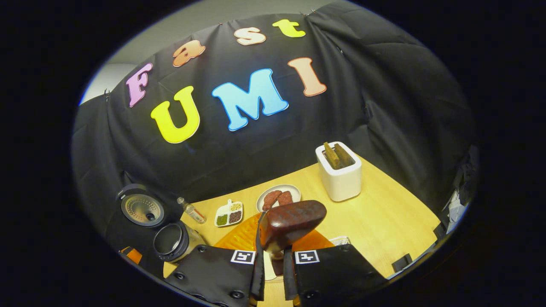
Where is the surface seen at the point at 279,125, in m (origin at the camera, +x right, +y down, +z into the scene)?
(0.039, -0.199, 0.777)

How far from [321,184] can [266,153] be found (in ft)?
1.255

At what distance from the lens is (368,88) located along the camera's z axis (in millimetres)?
619

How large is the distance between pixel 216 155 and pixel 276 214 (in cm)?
77.1

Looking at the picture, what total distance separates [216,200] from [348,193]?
0.715 meters

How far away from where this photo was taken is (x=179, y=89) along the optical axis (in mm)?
575

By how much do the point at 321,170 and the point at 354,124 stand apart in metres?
0.545

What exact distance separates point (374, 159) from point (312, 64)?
82.9 centimetres

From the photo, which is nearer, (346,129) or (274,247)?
(274,247)

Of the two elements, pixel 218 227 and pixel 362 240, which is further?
pixel 218 227

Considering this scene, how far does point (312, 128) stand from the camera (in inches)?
32.36

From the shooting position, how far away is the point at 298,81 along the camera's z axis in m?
0.706

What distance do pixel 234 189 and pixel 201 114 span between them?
0.568 metres

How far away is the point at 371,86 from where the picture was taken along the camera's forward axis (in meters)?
0.586

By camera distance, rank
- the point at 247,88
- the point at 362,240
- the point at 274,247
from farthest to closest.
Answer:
the point at 247,88 → the point at 362,240 → the point at 274,247

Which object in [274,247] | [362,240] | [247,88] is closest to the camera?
[274,247]

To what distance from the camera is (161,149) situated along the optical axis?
661 mm

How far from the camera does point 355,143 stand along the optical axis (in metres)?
0.829

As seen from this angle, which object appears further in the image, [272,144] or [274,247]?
[272,144]

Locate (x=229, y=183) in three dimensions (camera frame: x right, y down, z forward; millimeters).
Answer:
(-280, 200, 839)

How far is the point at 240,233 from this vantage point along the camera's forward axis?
0.093 metres

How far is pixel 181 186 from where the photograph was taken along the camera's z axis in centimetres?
77.0

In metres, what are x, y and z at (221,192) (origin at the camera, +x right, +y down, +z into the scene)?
(-0.342, 0.269, 0.848)
